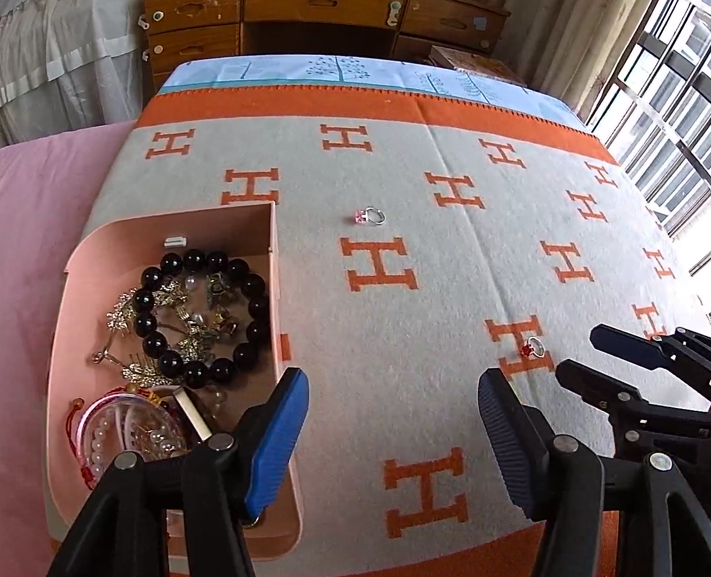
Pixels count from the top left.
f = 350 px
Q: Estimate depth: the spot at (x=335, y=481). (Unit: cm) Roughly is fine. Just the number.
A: 16
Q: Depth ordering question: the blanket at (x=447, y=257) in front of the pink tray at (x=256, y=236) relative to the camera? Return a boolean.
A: False
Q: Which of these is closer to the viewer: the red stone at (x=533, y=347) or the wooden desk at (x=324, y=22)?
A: red stone
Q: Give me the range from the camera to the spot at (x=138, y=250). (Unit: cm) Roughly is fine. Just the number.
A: 19
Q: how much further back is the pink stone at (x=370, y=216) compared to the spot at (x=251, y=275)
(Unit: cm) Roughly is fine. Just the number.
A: 6
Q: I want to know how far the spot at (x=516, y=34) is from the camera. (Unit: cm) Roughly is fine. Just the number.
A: 80
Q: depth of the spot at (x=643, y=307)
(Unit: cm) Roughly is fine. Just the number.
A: 25
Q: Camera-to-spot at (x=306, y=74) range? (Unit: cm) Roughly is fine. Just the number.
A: 38
